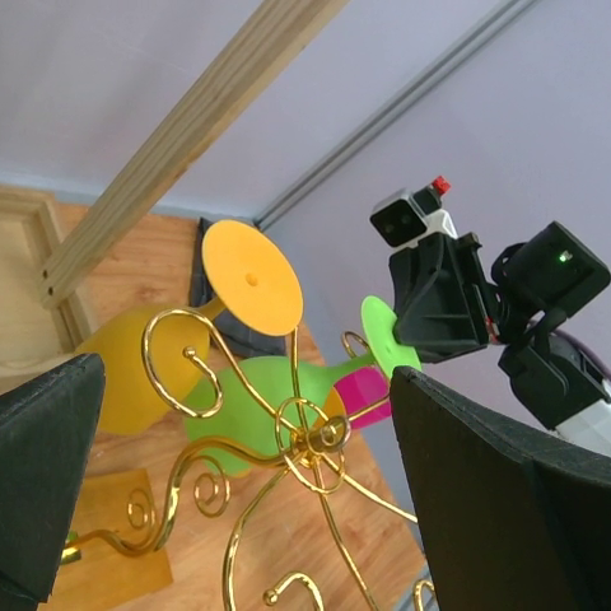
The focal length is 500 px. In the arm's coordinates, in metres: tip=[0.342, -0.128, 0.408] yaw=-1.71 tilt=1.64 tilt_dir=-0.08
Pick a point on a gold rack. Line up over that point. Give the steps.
Gold rack: at (304, 439)
Spot straight below the gripper: left of the picture
Offset right in the picture ≈ 0.108 m
Offset up in the picture ≈ 0.056 m
Picture right, in the arm's axes = (cos(yaw), sin(yaw)) = (cos(-1.71), sin(-1.71)) = (-0.139, -0.990)
Picture up, in the arm's axes = (-sin(yaw), cos(yaw)) = (0.990, -0.139)
Move = offset right * picture right + offset up * picture up = 0.108 * (-0.139, -0.990) + 0.056 * (0.990, -0.139) = (0.040, -0.115) m
Goal = tip + move = (0.342, -0.128) + (0.040, -0.115) = (0.382, -0.243) m
Distance to move = sqrt(0.040^2 + (-0.115)^2) = 0.122 m
Lined up before the move (within 0.02 m)? 0.122 >= 0.02, so no
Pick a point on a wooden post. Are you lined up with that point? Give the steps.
Wooden post: at (189, 134)
Spot straight below the gripper: left of the picture
Offset right in the picture ≈ 0.005 m
Offset up in the picture ≈ 0.317 m
Picture right, in the arm's axes = (cos(yaw), sin(yaw)) = (cos(-1.71), sin(-1.71)) = (-0.139, -0.990)
Picture up, in the arm's axes = (-sin(yaw), cos(yaw)) = (0.990, -0.139)
Move = offset right * picture right + offset up * picture up = 0.005 * (-0.139, -0.990) + 0.317 * (0.990, -0.139) = (0.313, -0.049) m
Goal = tip + move = (0.342, -0.128) + (0.313, -0.049) = (0.655, -0.177) m
Distance to move = sqrt(0.313^2 + (-0.049)^2) = 0.317 m
Lined up (within 0.02 m)? 0.317 >= 0.02, so no
